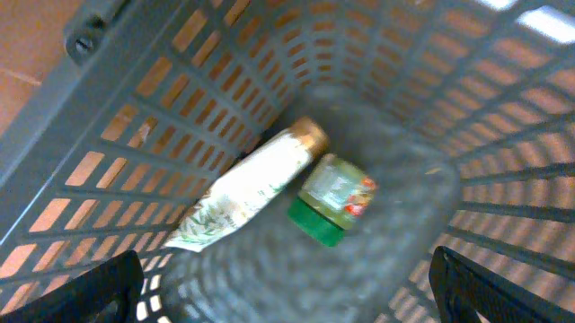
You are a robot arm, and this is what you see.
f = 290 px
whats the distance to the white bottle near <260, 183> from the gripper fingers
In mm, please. Distance from the claw tips to the white bottle near <260, 183> is estimated at 236 millimeters.
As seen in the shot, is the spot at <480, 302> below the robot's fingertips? Yes.
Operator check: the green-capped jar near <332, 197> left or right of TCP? For alignment with the green-capped jar near <332, 197>, the direction of travel is right.
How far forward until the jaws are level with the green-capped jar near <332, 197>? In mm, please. The axial distance from the jaws to the green-capped jar near <332, 197> is 175 millimeters.
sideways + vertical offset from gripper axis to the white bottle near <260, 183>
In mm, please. The in-plane displacement from the gripper axis to the white bottle near <260, 183> amounts to 31 millimeters to the left and 94 millimeters down.
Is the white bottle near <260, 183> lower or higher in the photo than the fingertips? The white bottle near <260, 183> is higher in the photo.
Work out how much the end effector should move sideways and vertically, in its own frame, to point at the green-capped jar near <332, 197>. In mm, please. The alignment correction needed for the green-capped jar near <332, 197> in the end effector's frame is 45 millimeters to the right and 88 millimeters down.
